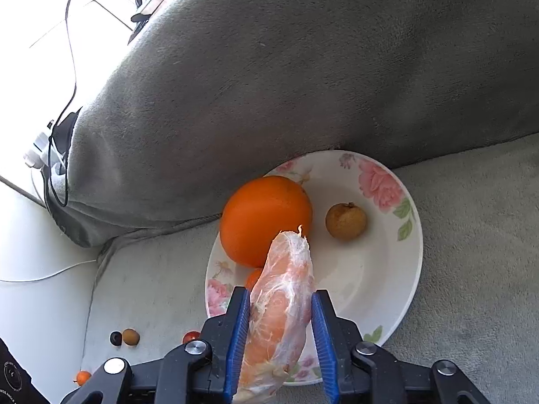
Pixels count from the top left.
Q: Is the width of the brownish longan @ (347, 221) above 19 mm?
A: Yes.
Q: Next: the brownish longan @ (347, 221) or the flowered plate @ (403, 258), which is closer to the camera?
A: The flowered plate.
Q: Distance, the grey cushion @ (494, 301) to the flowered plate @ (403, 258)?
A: 68 mm.
